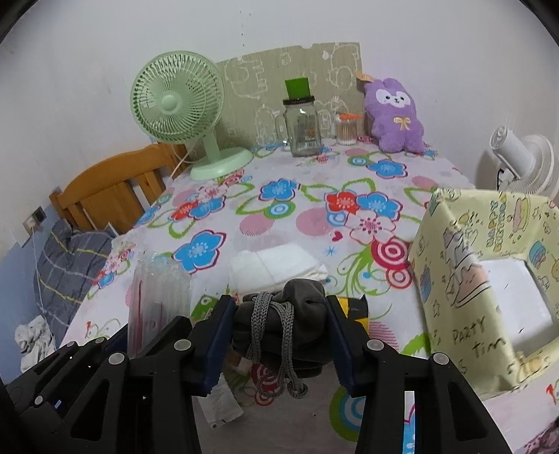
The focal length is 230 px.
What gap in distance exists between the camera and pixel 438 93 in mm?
463

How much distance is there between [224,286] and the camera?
251 mm

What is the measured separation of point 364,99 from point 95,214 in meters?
1.174

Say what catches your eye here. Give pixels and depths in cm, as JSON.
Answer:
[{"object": "cartoon-printed packet", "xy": [355, 308], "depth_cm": 17.3}, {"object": "folded white cloth", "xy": [277, 266], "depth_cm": 22.3}]

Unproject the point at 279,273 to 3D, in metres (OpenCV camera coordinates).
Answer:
(0.000, 0.044, 0.215)

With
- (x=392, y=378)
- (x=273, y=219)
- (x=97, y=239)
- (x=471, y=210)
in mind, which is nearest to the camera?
(x=392, y=378)

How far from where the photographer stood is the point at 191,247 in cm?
32.3

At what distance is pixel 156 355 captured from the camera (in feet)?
0.217

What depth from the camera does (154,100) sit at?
36.1 centimetres

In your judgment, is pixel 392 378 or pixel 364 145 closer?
pixel 392 378

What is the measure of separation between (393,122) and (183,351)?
0.552m

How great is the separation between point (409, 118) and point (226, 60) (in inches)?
19.47

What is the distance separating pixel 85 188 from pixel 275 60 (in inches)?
36.22

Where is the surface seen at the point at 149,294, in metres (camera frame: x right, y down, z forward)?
(-0.079, 0.039, 0.118)

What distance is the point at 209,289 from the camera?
0.251 metres

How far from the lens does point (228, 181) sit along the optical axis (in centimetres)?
48.9

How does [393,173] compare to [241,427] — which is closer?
[241,427]

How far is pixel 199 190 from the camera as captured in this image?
0.487 meters
